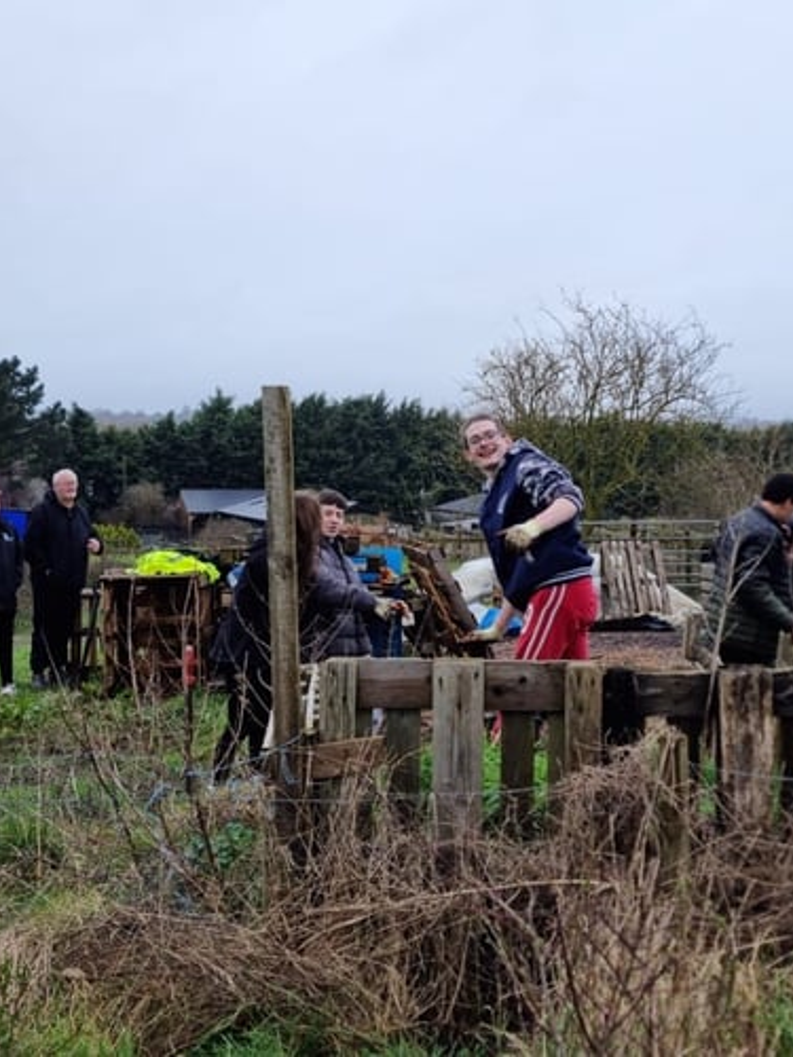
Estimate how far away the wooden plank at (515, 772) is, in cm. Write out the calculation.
Opposite edges: (512, 716), (512, 834)
Real size ≈ 37.7 cm
Size in the image = 834 − 716 = 118 px
Focal length ≈ 1130 px
Depth = focal length × real size / size in the image = 1130 × 37.7 / 118 = 361.0 cm
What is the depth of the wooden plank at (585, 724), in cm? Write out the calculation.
Opposite edges: (583, 661), (581, 768)
Real size ≈ 33.0 cm
Size in the image = √((583 − 581)² + (768 − 661)²) = 107 px
Depth = focal length × real size / size in the image = 1130 × 33.0 / 107 = 348.5 cm
